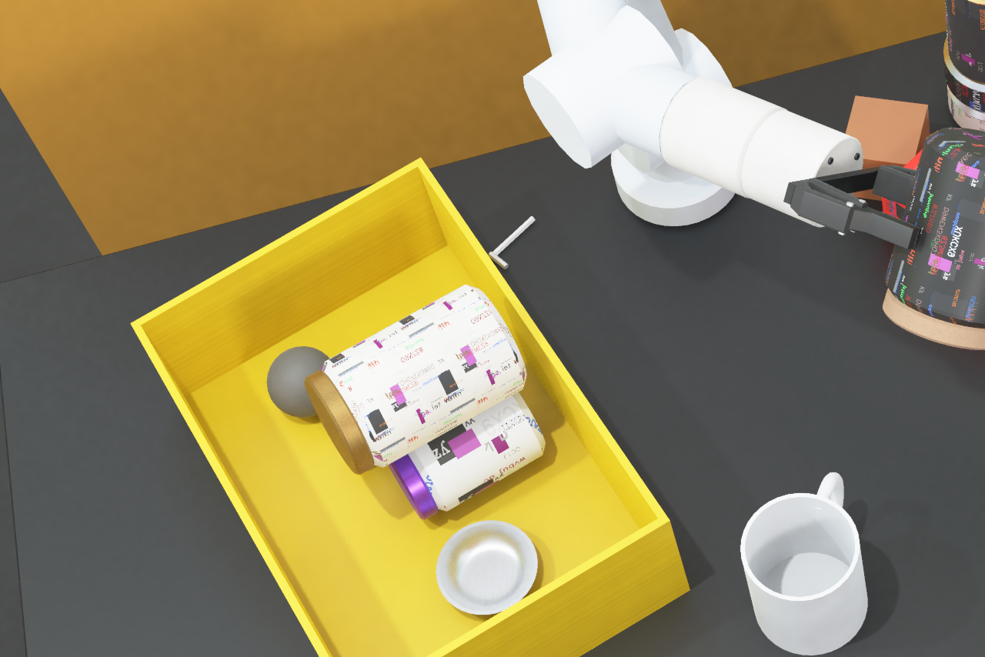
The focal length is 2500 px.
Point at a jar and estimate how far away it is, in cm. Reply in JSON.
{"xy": [469, 457], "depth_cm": 187.5}
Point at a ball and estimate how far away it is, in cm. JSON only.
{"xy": [292, 379], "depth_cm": 194.9}
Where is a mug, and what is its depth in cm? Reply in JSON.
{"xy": [806, 564], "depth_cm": 184.7}
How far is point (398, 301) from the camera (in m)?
2.031
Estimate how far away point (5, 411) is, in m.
2.053
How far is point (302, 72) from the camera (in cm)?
244.8
